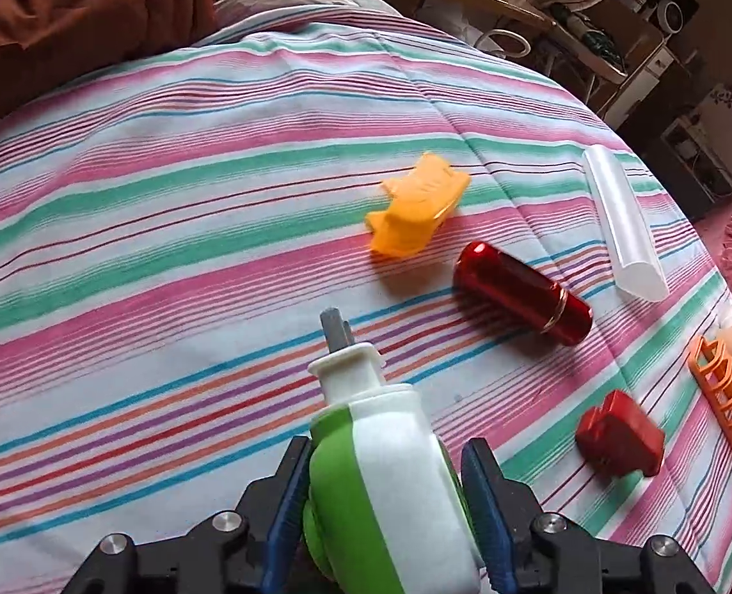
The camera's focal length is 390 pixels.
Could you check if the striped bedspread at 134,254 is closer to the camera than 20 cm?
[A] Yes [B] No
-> [A]
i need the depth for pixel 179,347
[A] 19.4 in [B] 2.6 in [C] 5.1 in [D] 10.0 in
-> [C]
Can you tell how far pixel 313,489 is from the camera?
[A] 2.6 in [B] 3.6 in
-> [B]
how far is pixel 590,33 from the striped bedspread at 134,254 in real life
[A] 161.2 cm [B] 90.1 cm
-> [A]
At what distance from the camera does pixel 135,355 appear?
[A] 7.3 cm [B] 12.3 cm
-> [B]
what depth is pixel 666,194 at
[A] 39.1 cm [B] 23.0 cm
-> [A]
